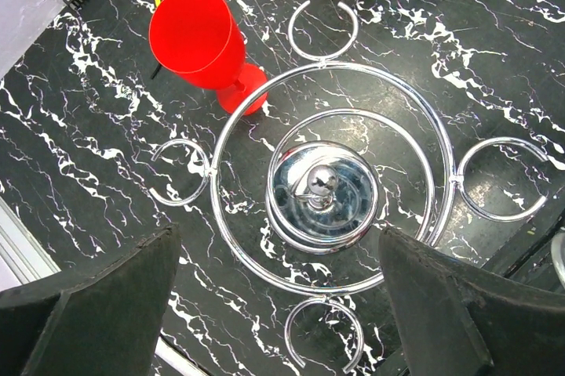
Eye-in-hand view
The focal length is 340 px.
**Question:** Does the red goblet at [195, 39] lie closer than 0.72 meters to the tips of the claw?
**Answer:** Yes.

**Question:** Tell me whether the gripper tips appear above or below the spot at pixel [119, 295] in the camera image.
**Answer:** Above.

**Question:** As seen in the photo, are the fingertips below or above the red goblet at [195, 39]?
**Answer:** Below.

